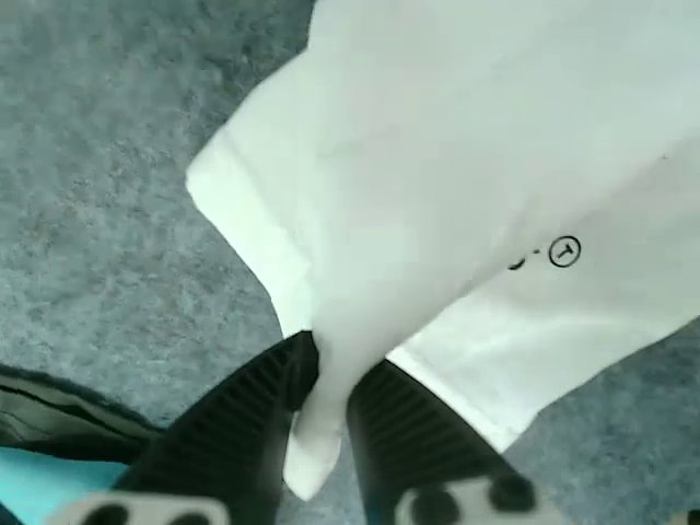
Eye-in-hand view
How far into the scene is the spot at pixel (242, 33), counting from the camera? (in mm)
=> About 161 mm from the camera.
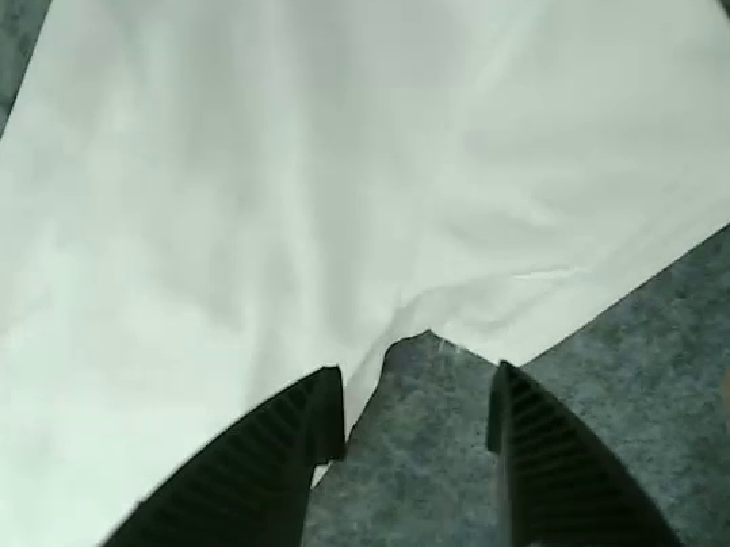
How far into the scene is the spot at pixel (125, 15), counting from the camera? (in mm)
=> About 192 mm from the camera.
